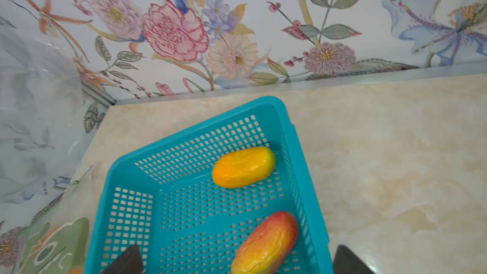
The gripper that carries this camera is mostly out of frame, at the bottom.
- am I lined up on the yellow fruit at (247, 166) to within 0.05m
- No.
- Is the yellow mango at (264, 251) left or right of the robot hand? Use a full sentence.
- The yellow mango at (264, 251) is positioned to the gripper's right.
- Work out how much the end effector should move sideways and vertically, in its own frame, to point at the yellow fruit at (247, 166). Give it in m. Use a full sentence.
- The sideways and vertical offset from the gripper's axis to the yellow fruit at (247, 166) is 0.007m to the right and 0.102m down.
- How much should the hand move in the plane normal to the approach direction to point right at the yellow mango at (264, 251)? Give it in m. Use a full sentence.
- The alignment correction needed for the yellow mango at (264, 251) in the gripper's frame is 0.028m to the right and 0.158m down.
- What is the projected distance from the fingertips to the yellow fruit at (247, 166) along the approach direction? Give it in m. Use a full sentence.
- The along-axis distance from the fingertips to the yellow fruit at (247, 166) works out to 0.227m.
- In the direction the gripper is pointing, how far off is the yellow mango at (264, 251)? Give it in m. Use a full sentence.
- Moving straight along its axis, the tool tip reaches the level of the yellow mango at (264, 251) after 0.126m.
